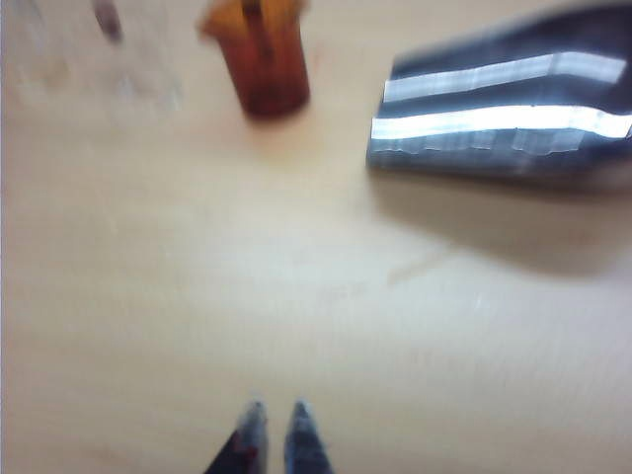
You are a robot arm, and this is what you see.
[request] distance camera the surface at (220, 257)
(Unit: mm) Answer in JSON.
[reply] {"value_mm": 242}
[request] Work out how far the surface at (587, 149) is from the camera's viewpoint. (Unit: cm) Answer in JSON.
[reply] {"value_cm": 21.9}
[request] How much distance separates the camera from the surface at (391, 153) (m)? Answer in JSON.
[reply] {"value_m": 0.255}
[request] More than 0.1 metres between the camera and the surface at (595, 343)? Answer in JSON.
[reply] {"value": true}
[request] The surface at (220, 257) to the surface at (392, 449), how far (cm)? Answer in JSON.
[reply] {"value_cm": 12.8}
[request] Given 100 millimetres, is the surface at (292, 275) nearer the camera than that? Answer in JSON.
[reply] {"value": false}
